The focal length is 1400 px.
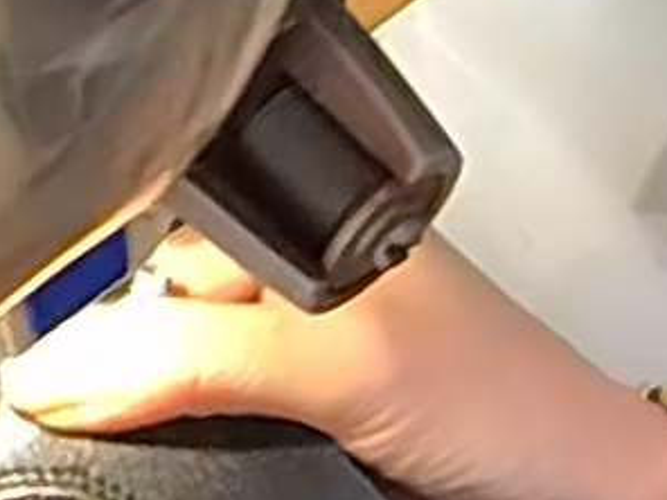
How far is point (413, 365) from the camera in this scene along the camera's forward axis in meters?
0.232

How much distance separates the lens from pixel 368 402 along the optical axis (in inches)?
8.99

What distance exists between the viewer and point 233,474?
233 millimetres

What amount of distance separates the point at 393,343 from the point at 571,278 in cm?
26.1

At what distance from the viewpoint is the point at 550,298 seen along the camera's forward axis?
48.2cm

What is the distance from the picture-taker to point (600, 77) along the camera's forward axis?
0.447m

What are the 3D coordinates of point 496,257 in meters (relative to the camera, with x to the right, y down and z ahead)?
(0.057, 0.003, 0.480)

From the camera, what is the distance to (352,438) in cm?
23.3

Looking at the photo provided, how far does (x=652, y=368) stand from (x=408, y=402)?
269 mm

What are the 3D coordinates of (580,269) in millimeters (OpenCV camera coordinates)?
(86, 7, 484)

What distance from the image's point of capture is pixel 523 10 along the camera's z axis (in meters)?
0.459

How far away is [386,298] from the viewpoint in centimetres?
23.7

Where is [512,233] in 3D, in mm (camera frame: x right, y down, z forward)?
(62, -6, 482)

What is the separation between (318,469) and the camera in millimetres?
234
